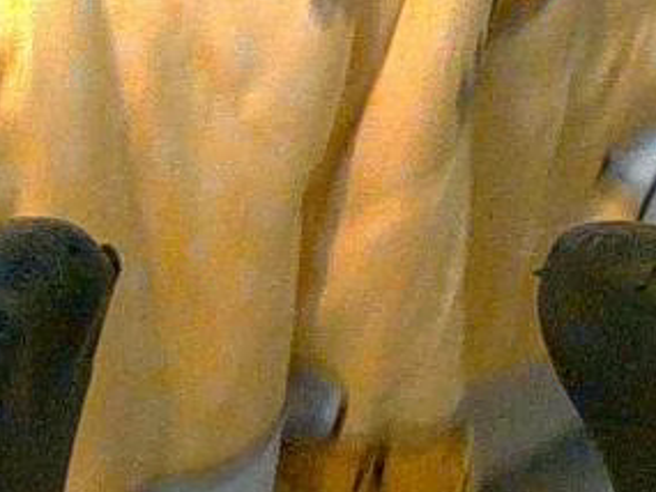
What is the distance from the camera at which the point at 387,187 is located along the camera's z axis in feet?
1.23

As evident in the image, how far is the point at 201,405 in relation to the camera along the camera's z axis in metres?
0.40

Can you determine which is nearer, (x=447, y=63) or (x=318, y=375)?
(x=447, y=63)

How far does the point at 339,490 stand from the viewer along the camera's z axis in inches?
18.29

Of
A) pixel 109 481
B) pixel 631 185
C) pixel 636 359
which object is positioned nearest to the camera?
pixel 636 359

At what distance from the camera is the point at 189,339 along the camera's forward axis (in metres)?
0.38

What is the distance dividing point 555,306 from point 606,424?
0.63 inches

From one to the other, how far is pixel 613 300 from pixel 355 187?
284mm

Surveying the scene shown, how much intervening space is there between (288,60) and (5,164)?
0.11 metres

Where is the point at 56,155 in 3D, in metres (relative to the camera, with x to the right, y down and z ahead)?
(-0.097, -0.032, 0.326)

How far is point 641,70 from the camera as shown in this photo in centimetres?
44.8

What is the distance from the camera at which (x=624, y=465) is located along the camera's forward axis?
0.10 metres

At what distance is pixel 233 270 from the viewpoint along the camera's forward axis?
0.37 meters

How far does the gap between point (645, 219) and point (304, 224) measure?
0.21 meters

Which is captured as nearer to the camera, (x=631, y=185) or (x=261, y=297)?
(x=261, y=297)

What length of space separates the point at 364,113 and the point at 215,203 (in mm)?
68

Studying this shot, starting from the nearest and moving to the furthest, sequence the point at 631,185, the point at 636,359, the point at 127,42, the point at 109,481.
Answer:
the point at 636,359 → the point at 127,42 → the point at 109,481 → the point at 631,185

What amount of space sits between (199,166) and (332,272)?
78 millimetres

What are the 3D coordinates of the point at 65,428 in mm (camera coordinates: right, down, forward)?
(-26, 18, 93)

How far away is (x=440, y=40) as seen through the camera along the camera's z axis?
0.34 metres

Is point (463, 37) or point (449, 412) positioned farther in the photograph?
point (449, 412)

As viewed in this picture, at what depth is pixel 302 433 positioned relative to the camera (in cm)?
44.1

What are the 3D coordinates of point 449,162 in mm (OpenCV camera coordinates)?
(49, -34, 381)
